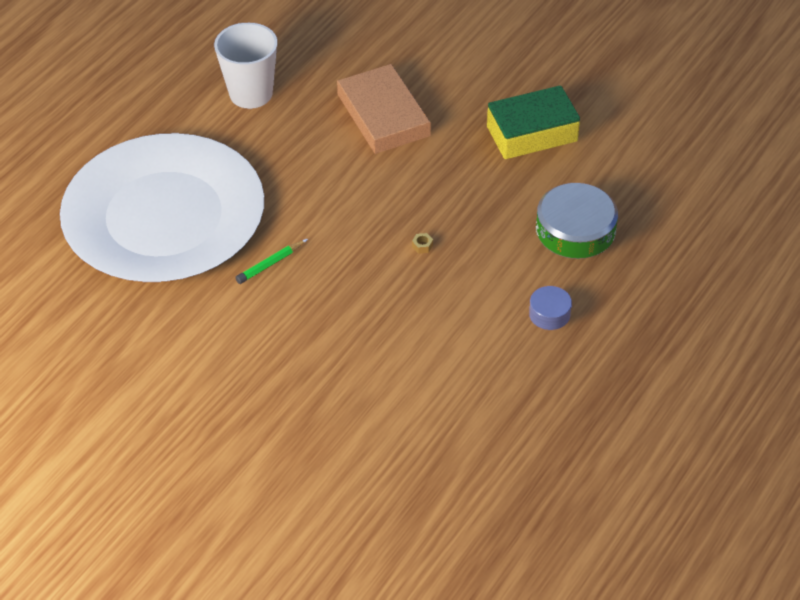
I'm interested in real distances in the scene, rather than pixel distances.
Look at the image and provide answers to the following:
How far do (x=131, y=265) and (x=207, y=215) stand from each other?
10.7 cm

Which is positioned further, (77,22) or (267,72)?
(77,22)

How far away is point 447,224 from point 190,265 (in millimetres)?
279

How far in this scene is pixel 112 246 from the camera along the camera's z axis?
1757 mm

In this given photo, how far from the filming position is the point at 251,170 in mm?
1813

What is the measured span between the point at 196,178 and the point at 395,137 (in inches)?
8.86

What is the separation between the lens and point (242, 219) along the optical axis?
1.77 m

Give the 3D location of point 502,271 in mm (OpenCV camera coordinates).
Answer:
(108, -30, 1738)

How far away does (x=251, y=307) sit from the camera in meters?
1.71

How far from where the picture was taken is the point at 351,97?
1878mm

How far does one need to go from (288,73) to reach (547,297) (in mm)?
459

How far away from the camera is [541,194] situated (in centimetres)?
180.9

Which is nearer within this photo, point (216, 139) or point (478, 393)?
point (478, 393)

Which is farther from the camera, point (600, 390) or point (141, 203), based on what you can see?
point (141, 203)

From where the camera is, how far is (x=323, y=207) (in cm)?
180.0

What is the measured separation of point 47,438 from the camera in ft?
5.27

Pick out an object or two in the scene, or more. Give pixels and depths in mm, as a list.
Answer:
- pencil (268, 262): 1738 mm
- sponge (533, 122): 1828 mm

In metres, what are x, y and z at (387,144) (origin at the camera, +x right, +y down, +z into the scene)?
(-0.014, -0.174, 1.848)
